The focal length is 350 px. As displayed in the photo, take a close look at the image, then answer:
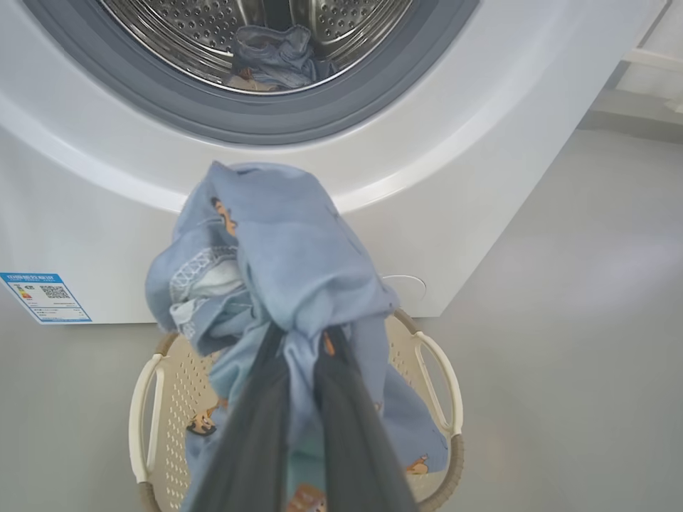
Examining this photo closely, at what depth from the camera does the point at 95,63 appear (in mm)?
219

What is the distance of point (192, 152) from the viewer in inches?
11.09

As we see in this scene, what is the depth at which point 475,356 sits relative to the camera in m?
0.525

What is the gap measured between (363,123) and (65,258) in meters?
0.313

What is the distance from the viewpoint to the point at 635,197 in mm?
905

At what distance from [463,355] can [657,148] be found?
1122 millimetres

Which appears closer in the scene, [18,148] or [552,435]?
[18,148]

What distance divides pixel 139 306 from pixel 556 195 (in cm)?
89.0

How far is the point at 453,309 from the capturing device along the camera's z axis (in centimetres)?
57.1

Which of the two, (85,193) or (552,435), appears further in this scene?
(552,435)

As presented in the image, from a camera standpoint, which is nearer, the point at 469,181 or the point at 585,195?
the point at 469,181

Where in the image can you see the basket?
[440, 370]

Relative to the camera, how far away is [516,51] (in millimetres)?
260

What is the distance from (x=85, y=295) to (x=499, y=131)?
1.476 feet

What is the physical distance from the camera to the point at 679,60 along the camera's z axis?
109.8 centimetres

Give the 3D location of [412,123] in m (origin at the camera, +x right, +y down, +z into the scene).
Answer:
(0.059, -0.111, 0.294)

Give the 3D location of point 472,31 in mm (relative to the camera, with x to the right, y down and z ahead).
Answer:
(94, -161, 249)

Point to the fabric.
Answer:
(286, 264)

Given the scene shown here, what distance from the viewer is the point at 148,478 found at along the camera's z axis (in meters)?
0.243
